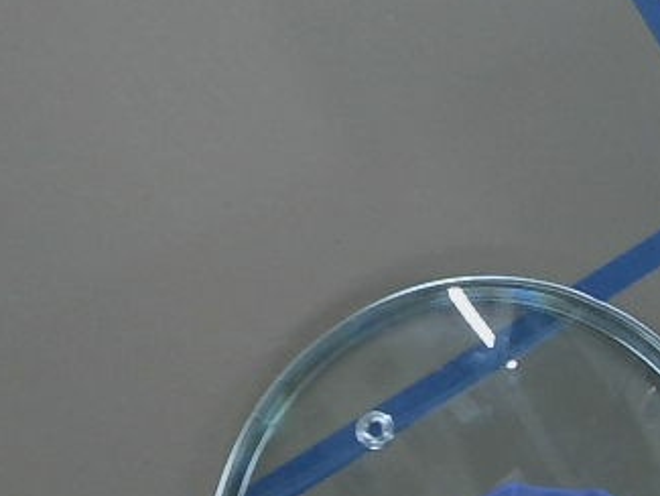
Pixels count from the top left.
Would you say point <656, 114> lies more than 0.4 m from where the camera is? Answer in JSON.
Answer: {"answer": false}
